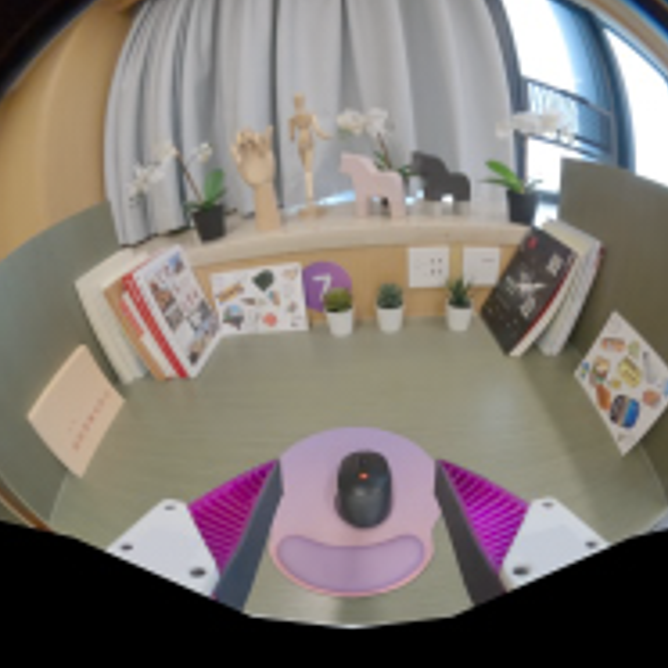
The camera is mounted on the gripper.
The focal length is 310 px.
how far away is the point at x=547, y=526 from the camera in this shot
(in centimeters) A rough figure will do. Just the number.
7

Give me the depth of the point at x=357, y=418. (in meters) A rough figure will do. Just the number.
0.47

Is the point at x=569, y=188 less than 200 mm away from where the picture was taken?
No.

